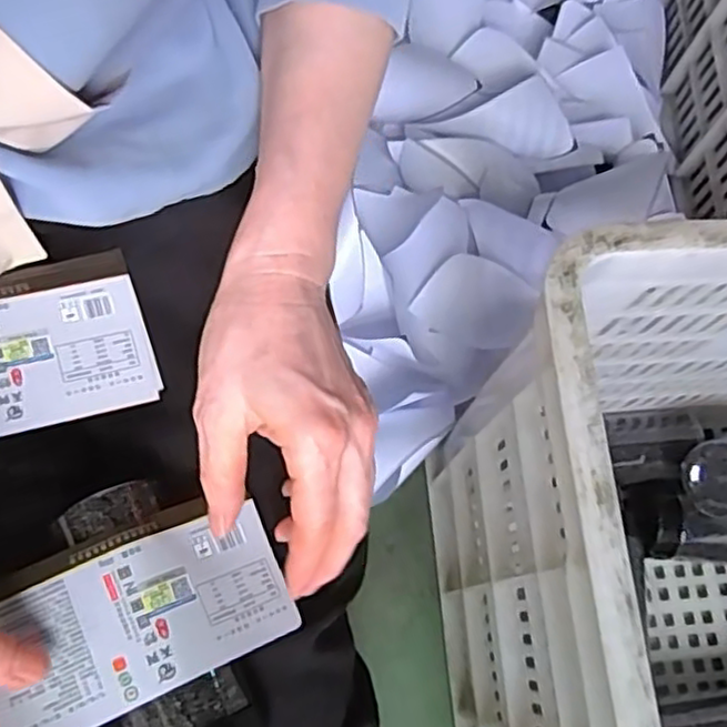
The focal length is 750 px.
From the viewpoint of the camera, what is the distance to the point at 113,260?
419mm

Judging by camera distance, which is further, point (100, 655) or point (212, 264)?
point (212, 264)

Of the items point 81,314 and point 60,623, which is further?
point 81,314

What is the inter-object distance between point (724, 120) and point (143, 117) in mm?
575

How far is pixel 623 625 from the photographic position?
0.32 metres

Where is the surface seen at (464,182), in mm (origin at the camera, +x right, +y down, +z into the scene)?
(95, -172, 733)

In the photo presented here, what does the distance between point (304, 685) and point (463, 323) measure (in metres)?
0.40

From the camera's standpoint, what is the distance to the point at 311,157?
34.9cm

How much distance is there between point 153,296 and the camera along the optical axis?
1.384 ft

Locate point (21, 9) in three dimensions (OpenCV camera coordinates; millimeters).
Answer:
(-132, -136, 287)

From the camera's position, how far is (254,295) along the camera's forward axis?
1.115ft

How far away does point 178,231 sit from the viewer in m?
0.42

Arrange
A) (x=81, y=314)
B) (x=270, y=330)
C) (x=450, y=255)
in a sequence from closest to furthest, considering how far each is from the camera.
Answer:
(x=270, y=330) < (x=81, y=314) < (x=450, y=255)

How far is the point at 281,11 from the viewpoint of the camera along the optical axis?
374 mm

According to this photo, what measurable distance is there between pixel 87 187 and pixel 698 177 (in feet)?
2.09

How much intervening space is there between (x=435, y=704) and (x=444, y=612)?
76 millimetres

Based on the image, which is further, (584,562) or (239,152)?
(239,152)

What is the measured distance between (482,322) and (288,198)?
1.264ft

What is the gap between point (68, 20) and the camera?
0.30m

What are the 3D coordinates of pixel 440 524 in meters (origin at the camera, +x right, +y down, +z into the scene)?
(0.067, 0.143, 0.667)

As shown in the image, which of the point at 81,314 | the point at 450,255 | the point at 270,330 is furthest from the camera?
the point at 450,255

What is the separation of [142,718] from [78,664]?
41mm

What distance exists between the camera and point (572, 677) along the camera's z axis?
0.39 metres
